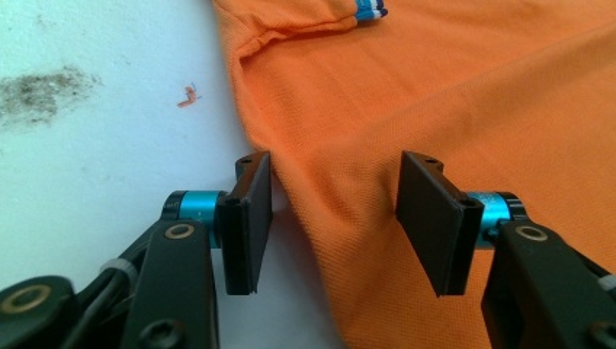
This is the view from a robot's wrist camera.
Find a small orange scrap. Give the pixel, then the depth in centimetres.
(189,92), 13.4 cm
